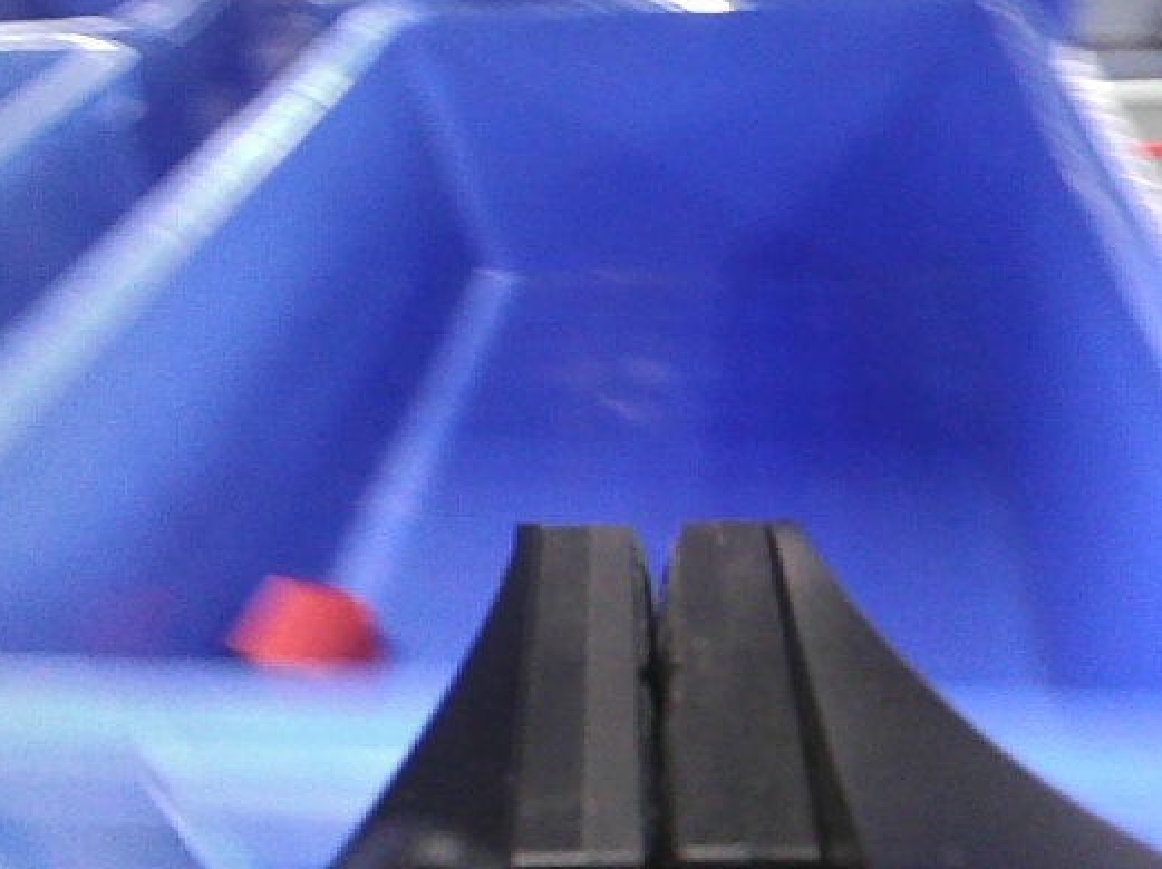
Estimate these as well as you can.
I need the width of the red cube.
3.3 cm
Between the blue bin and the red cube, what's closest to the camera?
The red cube
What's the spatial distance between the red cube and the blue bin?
37.6 cm
